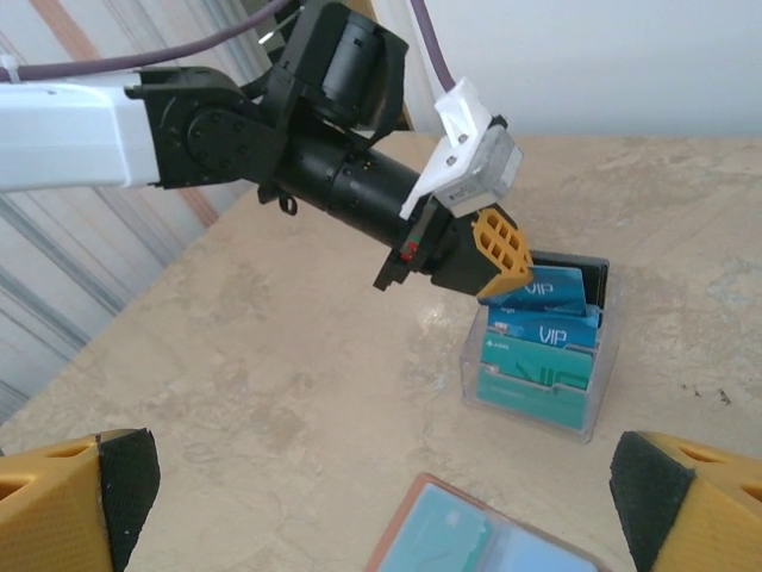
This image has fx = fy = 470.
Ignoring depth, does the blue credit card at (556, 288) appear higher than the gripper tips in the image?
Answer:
yep
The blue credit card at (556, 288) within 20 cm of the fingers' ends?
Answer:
nope
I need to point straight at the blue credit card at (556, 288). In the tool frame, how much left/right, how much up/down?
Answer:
right: 13.0 cm / down: 9.0 cm
